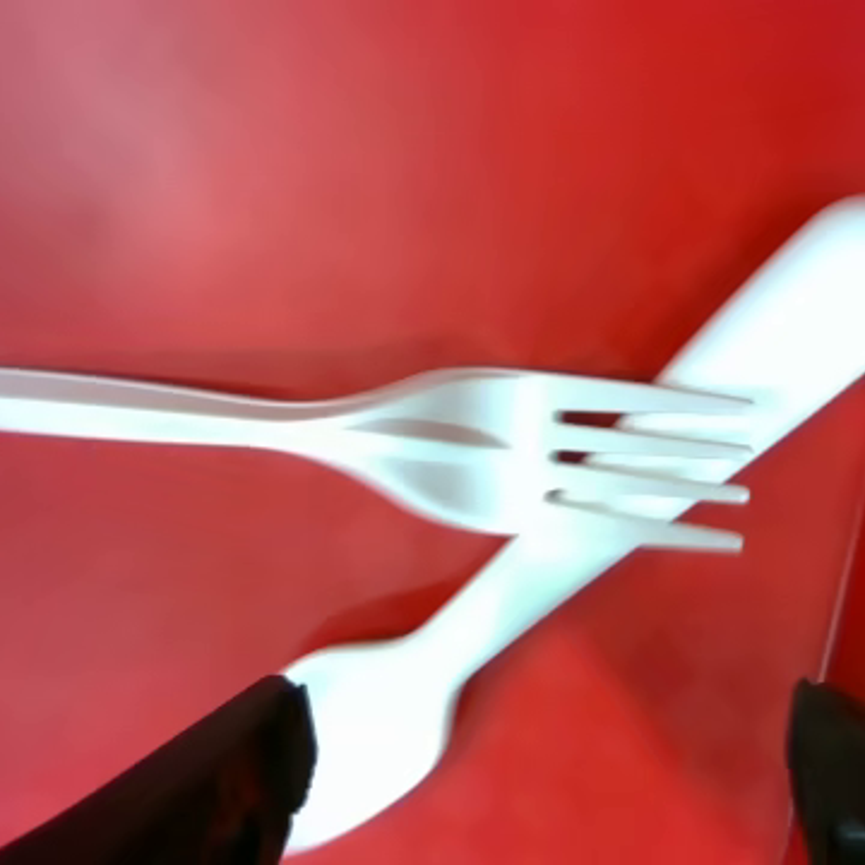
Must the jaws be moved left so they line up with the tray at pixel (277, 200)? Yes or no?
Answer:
yes
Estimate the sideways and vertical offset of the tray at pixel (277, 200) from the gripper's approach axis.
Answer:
left by 4.5 cm, up by 5.2 cm
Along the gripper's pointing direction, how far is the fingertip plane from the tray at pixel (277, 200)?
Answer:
5.9 cm
